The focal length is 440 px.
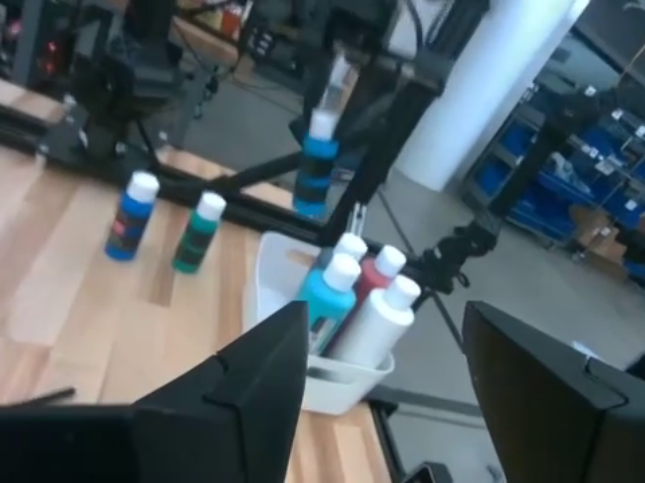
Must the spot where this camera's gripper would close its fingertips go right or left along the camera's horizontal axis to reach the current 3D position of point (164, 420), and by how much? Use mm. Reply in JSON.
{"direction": "left", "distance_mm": 32}

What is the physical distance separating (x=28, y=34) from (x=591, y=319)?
410.5cm

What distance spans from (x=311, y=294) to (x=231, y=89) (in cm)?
392.8

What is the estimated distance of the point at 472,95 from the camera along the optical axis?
3724 millimetres

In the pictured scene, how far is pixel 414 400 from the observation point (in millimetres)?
1794

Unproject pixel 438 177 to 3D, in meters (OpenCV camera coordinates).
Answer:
(1.119, -0.612, 4.118)

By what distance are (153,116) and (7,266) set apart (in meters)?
0.276

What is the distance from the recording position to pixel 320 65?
38.6 cm

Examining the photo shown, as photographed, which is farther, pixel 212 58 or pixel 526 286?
pixel 526 286

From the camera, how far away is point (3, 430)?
3.6cm

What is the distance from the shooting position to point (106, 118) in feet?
1.853

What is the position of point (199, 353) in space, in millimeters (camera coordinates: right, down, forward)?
(-122, 113, 445)

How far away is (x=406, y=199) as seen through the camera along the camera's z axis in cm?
387.7

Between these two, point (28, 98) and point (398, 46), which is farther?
point (28, 98)

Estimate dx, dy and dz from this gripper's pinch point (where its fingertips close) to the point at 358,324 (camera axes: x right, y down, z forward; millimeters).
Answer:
(16, 59, 308)

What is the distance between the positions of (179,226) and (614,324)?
431.0cm

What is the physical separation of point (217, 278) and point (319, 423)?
0.220 meters

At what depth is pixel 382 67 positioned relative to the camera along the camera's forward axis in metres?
0.382

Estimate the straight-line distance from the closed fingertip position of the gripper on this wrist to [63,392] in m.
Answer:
0.341

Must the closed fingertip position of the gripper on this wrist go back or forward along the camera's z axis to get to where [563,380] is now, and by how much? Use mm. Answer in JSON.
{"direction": "back", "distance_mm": 44}

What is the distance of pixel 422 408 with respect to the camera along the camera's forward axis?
1.774 meters

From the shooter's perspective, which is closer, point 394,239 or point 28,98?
point 28,98

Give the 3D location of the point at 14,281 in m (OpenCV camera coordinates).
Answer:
(-0.281, 0.036, 0.416)

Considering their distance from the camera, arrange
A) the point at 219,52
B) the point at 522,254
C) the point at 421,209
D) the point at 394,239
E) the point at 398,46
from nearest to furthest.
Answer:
1. the point at 398,46
2. the point at 219,52
3. the point at 394,239
4. the point at 421,209
5. the point at 522,254

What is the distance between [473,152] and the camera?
4.261m

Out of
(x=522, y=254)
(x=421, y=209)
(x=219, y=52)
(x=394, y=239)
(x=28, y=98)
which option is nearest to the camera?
(x=28, y=98)

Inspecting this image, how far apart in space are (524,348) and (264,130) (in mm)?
3583
